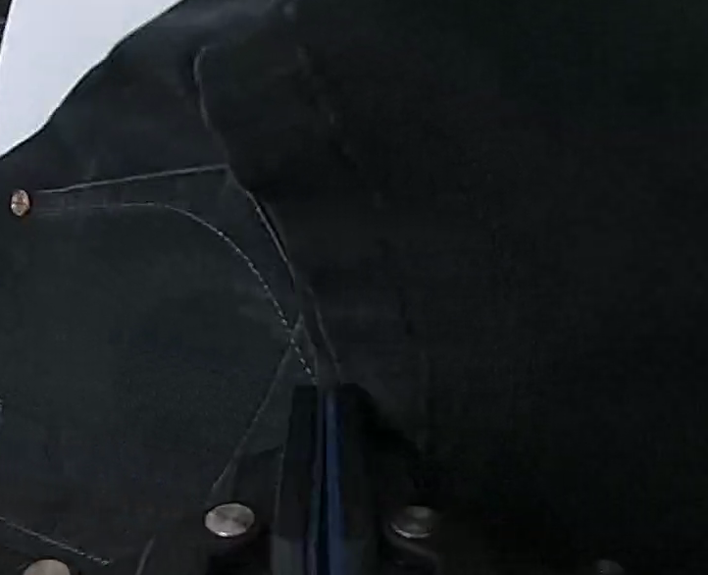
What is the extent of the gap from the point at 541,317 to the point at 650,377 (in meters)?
0.027

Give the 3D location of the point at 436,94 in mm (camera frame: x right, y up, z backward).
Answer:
(20, 45, -138)

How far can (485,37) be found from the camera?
0.437 ft

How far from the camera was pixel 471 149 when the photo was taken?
13.6 cm

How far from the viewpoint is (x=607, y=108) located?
0.121 metres

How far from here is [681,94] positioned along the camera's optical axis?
11.2 centimetres

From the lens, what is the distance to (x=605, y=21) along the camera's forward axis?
120 mm

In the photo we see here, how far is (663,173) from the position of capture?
115 mm

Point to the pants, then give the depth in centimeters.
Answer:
[670,155], 11.4 centimeters

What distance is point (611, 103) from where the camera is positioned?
4.75 inches

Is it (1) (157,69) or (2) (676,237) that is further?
(1) (157,69)

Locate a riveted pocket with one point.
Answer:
(91, 331)

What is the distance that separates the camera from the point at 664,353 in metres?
0.112

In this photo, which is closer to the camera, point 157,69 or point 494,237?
point 494,237

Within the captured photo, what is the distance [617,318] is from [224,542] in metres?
0.086

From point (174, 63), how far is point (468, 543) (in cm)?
16.5

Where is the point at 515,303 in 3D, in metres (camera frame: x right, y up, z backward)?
(0.035, -0.004, -0.129)

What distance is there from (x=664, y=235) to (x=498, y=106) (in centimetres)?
4.8
